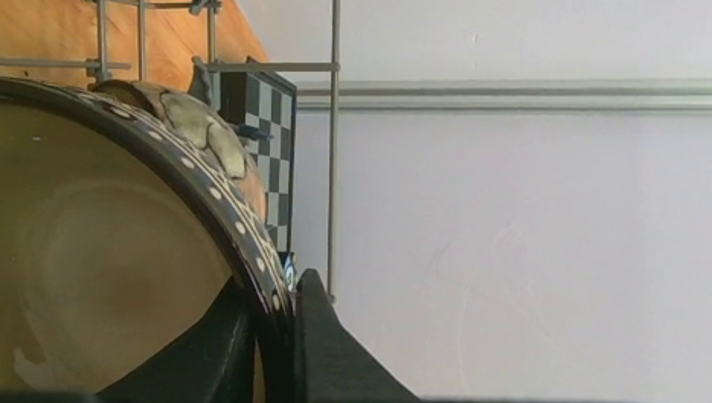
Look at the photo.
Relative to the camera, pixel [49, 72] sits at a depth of 368 millimetres.
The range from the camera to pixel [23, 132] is 133 millimetres.
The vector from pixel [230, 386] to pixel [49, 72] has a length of 345 millimetres.
